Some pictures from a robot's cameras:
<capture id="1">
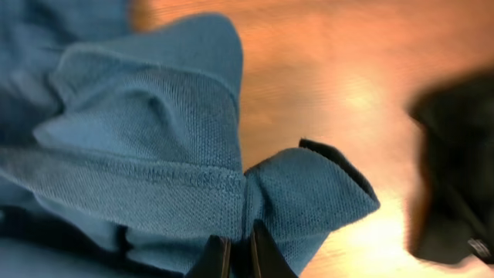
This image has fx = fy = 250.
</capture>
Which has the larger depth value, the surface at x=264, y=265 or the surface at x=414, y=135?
surface at x=414, y=135
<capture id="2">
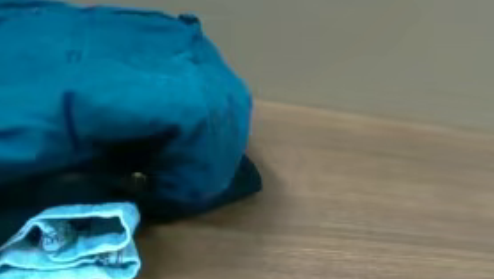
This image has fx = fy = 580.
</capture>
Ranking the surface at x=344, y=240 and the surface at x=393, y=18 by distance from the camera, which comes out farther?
surface at x=393, y=18
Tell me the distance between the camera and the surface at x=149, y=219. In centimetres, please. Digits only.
40.7
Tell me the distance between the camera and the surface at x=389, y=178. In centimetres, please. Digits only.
50.3
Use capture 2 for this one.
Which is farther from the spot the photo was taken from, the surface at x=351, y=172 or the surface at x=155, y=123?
surface at x=351, y=172
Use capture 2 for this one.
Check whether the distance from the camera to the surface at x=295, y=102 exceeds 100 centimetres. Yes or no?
No
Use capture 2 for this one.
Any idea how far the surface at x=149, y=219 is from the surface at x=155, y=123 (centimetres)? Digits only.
10.8
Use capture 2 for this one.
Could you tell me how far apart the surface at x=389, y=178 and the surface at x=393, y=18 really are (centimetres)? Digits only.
17.1
